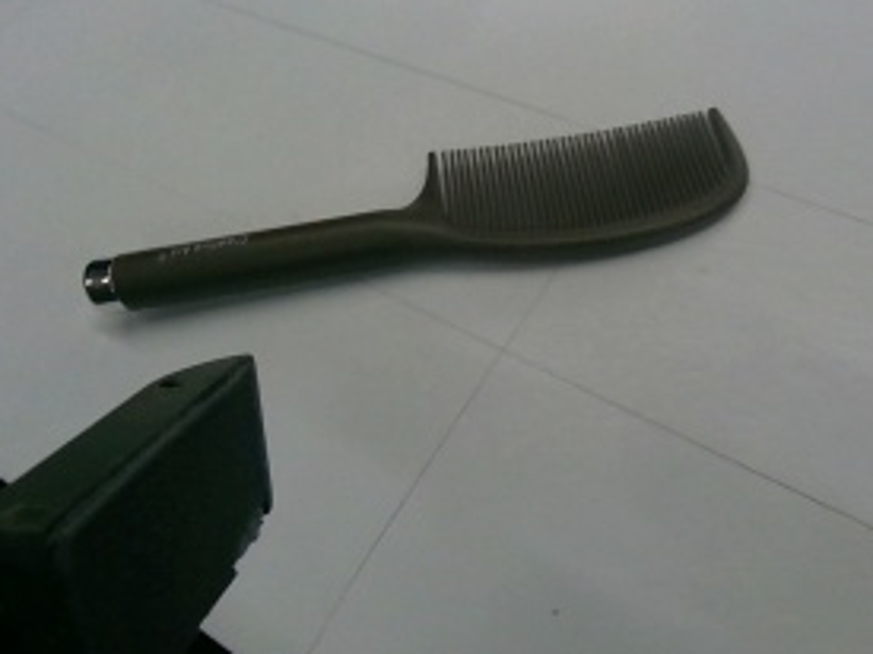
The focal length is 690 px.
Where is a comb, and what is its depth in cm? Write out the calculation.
Pixel: (471, 211)
Opposite edges: (87, 265), (743, 164)
Size in pixels = sqrt((743 - 87)^2 + (265 - 164)^2) = 664 px
True size: about 21.6 cm
Distance from the camera = focal length * true size / size in pixels = 690 * 21.6 / 664 = 22.4 cm
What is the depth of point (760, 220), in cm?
22.5
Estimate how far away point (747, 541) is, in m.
0.18
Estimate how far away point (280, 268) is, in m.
0.22
